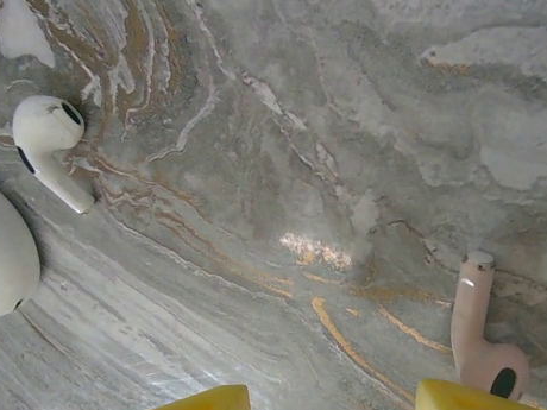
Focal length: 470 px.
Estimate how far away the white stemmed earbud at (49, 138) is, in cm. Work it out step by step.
True span: about 2.6 cm
Edge pixels: (44, 95), (56, 195)
Apparent span = sqrt((56 - 44)^2 + (195 - 95)^2) = 101 px
Distance = focal length * true span / apparent span = 470 * 2.6 / 101 = 12.1 cm
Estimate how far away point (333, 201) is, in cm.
10.0
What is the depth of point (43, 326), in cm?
17.6
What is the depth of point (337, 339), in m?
0.11
